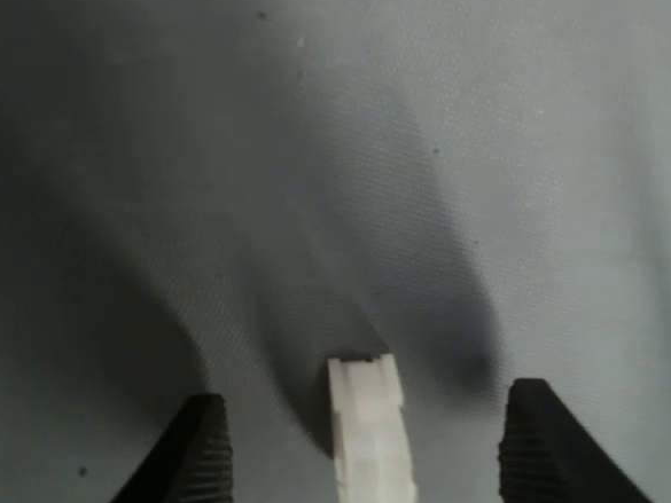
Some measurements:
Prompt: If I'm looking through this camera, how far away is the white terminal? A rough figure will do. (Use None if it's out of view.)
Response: 11 cm

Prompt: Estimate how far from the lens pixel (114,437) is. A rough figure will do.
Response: 13 cm

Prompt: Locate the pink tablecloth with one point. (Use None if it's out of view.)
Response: None

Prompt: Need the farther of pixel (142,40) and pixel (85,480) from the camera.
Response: pixel (85,480)

